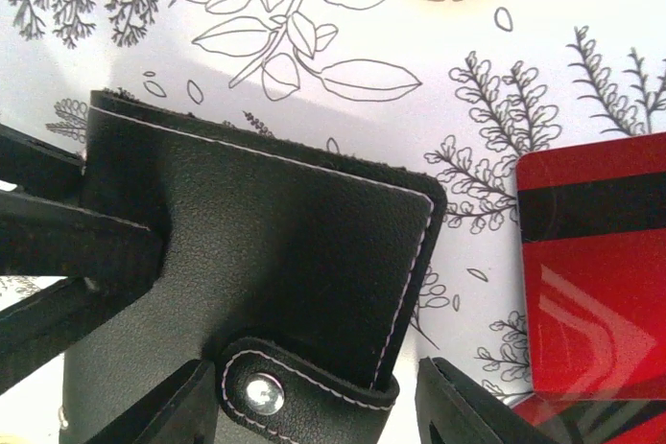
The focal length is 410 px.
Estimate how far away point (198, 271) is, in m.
0.090
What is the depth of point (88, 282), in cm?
7.9
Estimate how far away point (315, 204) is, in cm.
8.1
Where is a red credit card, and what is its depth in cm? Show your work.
Location: (618, 197)
Endpoints: (617, 141), (619, 399)
Apparent span = √((619 − 617)² + (399 − 141)²) = 258 px
True span ≈ 5.4 cm
Distance from the camera = focal length × true span / apparent span = 410 × 5.4 / 258 = 8.6 cm
